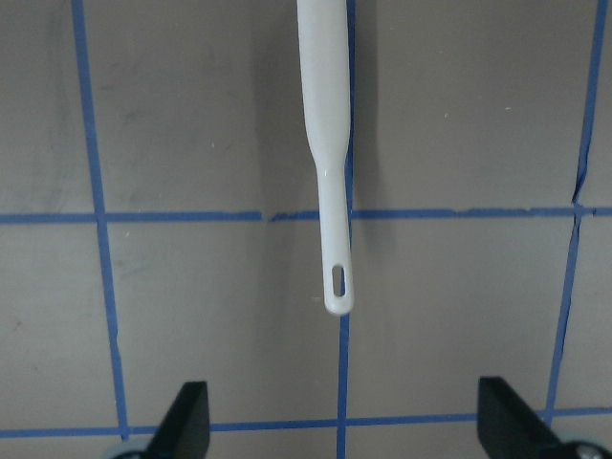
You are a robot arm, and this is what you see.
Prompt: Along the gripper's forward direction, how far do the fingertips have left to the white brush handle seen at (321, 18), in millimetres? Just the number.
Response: 215

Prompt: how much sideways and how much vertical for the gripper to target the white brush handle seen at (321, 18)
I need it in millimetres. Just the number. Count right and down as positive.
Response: (-2, -209)

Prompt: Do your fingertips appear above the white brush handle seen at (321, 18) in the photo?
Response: no

